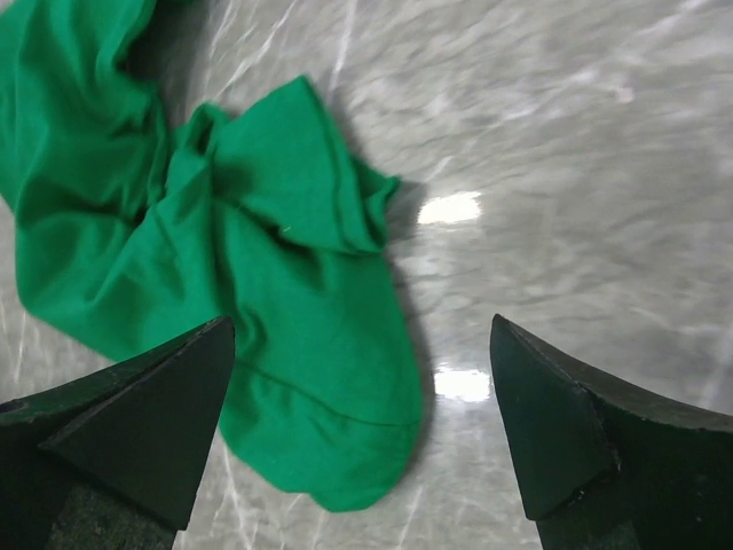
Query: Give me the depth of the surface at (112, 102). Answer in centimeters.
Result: 29.4
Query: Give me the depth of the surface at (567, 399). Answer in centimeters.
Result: 8.7
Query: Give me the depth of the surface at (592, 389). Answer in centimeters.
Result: 8.5
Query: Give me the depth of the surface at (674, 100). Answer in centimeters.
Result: 19.1
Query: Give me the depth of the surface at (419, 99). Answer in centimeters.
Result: 24.3
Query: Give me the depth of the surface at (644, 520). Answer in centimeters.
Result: 6.5
